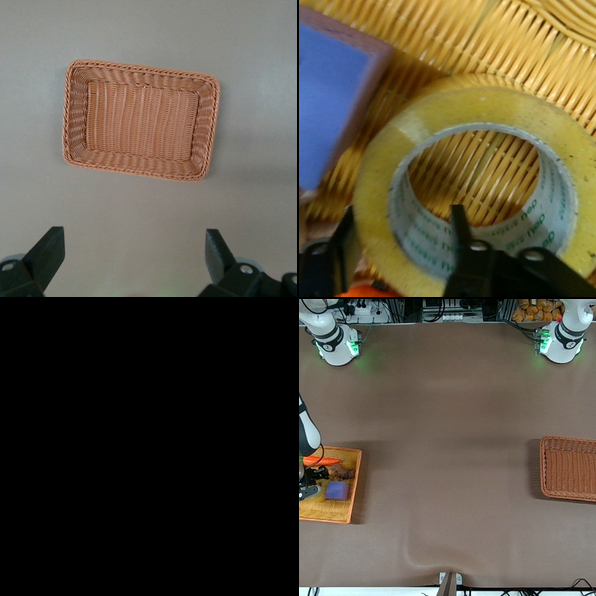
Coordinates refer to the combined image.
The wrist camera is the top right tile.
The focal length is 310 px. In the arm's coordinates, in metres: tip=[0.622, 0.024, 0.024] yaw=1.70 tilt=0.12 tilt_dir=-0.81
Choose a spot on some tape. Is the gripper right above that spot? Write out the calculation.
Tape: at (486, 186)
Spot straight below the gripper: (407, 219)
Gap right in the picture ≈ 0.044 m
Gap up in the picture ≈ 0.009 m
Picture right, in the arm's axes = (cos(yaw), sin(yaw)) = (cos(1.70), sin(1.70)) = (-0.129, 0.992)
Picture up, in the arm's axes = (-sin(yaw), cos(yaw)) = (-0.992, -0.129)
Move = gap right * picture right + gap up * picture up = 0.044 * (-0.129, 0.992) + 0.009 * (-0.992, -0.129) = (-0.015, 0.042) m
Goal = tip + move = (0.622, 0.024) + (-0.015, 0.042) = (0.607, 0.066) m
Distance to move = sqrt((-0.015)^2 + 0.042^2) = 0.045 m
Lined up (within 0.02 m)? 0.045 >= 0.02, so no
